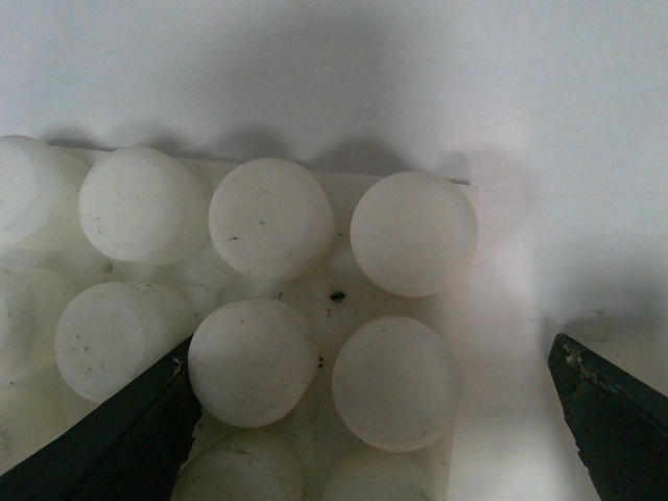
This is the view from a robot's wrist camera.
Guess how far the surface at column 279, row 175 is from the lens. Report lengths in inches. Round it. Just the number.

3

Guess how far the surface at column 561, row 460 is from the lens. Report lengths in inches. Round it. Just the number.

4

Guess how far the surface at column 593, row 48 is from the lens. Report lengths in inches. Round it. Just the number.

4

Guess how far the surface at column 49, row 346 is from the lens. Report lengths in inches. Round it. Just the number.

4

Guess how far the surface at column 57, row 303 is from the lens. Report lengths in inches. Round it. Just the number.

4

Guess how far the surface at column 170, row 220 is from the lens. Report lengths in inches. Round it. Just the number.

4

